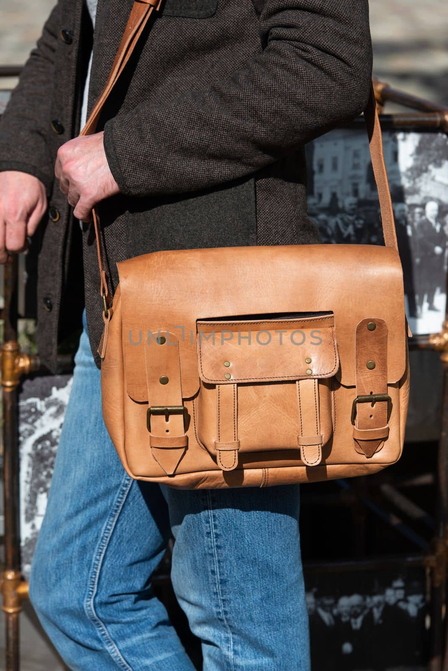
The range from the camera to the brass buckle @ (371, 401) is 1.3 m.
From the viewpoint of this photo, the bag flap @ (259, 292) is 1.3 m away.
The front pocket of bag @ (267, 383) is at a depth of 1.3 m.
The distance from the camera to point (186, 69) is 1.3 m.
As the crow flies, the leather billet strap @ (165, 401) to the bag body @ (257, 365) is 0.1 m.
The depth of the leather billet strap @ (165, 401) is 1.3 m.
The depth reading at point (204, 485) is 1.3 m.
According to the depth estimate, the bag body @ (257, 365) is 1.3 m from the camera.
